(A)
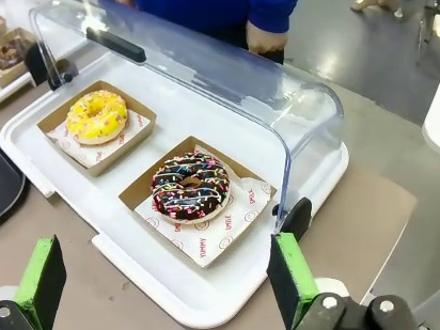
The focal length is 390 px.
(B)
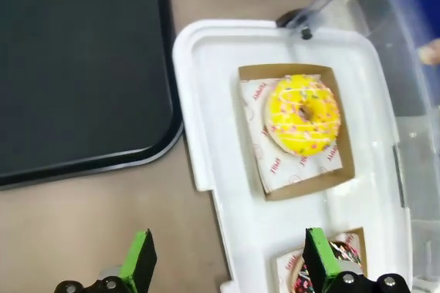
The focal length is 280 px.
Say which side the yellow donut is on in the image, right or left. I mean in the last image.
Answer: right
